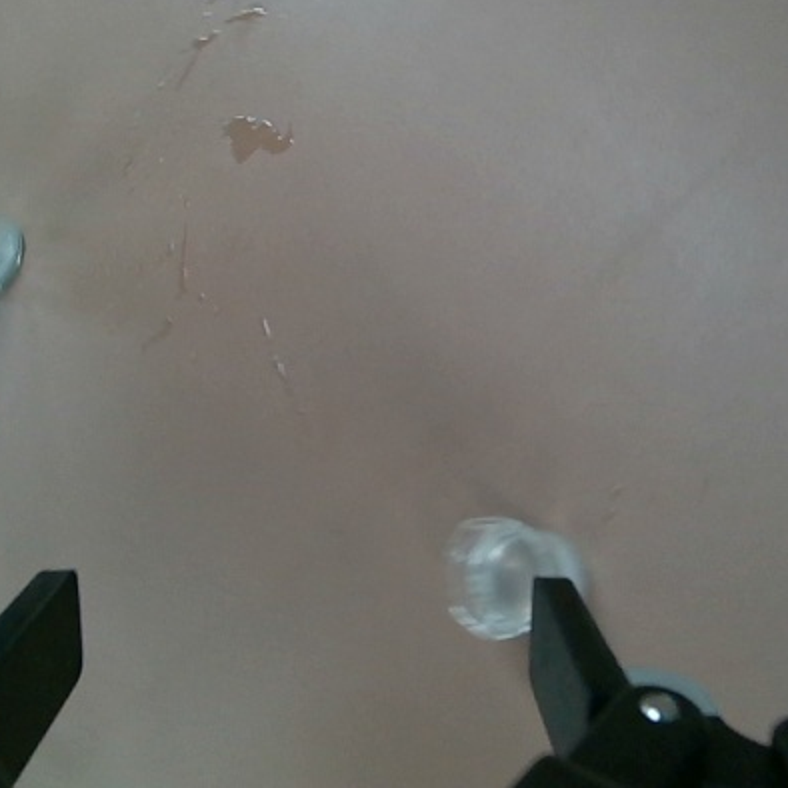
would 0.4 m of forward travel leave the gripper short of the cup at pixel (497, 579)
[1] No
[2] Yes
[1]
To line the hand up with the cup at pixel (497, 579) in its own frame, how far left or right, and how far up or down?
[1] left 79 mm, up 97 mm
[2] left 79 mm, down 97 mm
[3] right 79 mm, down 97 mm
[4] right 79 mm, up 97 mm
[3]
